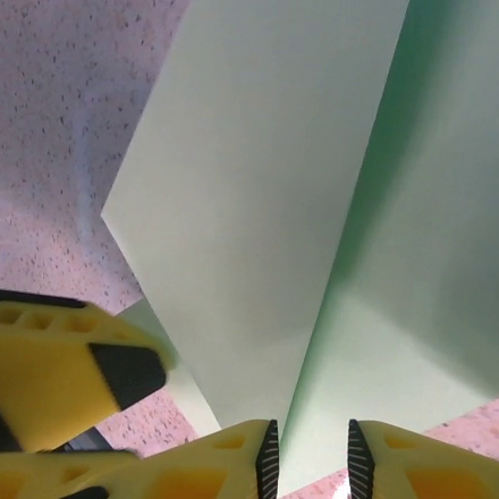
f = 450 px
The pale mint-green paper plane: how far in front of the fingers, along the direction the hand points (millimeters)? Reply in plain English.
Counting only the direction the gripper points, the pale mint-green paper plane is ahead of the jaw tips by 24mm.
Alignment to the pale mint-green paper plane, two components please: lateral and vertical. (Unit: millimeters) Reply in plain English.
Centering the claw on the pale mint-green paper plane means moving it 35mm to the right and 25mm up.
